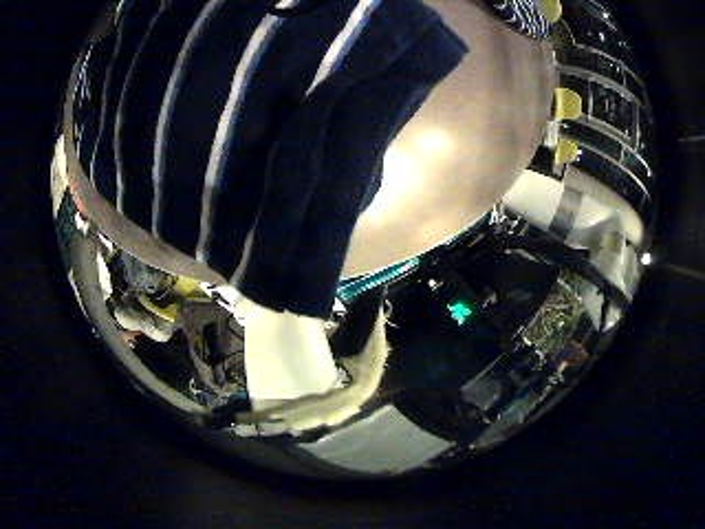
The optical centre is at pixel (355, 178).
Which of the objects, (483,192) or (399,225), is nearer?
(399,225)

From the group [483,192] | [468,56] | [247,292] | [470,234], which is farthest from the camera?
[470,234]

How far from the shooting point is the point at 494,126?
3.99 inches

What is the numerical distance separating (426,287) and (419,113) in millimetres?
275

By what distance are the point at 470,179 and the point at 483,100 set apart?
58 millimetres

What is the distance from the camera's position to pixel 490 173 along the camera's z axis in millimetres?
118

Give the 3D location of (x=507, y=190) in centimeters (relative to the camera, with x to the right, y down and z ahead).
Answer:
(17.6, 1.4, 14.8)

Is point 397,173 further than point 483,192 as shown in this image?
No

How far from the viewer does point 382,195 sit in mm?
85

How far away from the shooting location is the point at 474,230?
10.73 inches

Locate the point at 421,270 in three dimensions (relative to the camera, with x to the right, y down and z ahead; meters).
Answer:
(0.108, 0.148, 0.237)

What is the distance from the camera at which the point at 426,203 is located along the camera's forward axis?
0.326ft

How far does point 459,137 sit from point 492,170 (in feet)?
0.210

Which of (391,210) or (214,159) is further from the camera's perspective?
(391,210)

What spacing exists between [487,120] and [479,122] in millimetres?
13

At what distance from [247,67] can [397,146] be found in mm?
70

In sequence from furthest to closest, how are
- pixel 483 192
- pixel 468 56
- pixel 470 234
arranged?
pixel 470 234 → pixel 483 192 → pixel 468 56

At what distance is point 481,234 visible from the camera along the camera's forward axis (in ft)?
0.948

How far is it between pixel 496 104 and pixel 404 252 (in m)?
0.132

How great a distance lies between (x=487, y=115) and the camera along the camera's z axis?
0.095 m

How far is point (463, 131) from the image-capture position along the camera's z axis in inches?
3.55

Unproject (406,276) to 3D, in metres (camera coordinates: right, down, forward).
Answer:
(0.081, 0.156, 0.235)

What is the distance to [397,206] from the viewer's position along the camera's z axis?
9.1 cm
